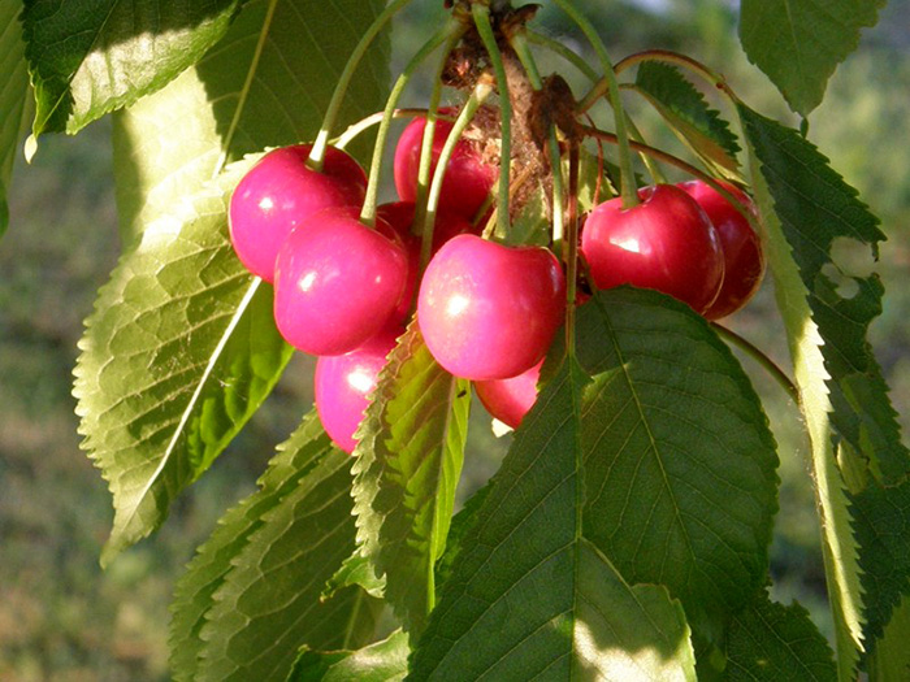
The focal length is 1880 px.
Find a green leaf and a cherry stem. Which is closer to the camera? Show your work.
Green leaf: pixel (817, 428), depth ≈ 25.6 cm
Cherry stem: pixel (389, 114), depth ≈ 29.2 cm
Depths: 25.6 < 29.2
Answer: green leaf
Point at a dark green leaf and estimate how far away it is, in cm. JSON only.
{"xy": [172, 363], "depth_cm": 32.1}
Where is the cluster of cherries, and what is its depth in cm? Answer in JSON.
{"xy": [463, 269], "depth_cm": 27.1}
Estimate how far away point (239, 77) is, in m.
0.34
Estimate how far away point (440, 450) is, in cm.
28.9
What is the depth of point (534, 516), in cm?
27.5
